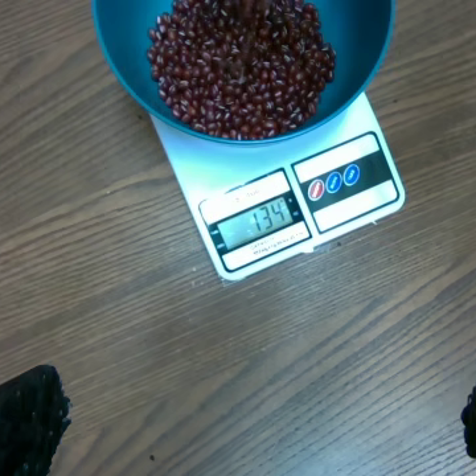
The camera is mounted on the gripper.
the white scale located at (x=300, y=221) horizontal side vs hand: right
distance from fingertips to the blue bowl located at (x=370, y=53): 9 in
forward reach from the fingertips to the white scale located at (x=300, y=221): 9 in
